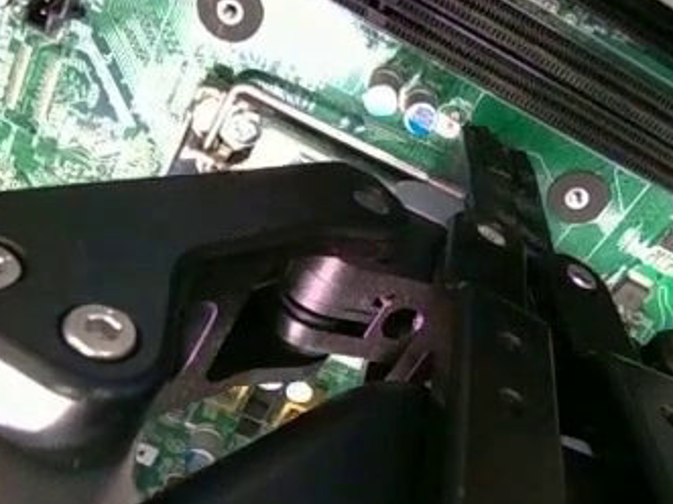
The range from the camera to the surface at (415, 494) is 2.9 in.
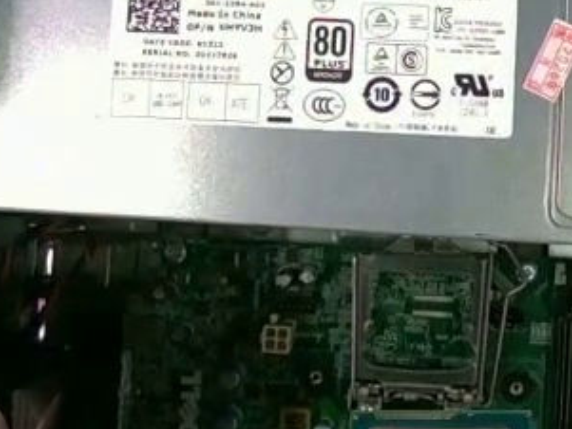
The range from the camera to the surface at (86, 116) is 5.9 in.
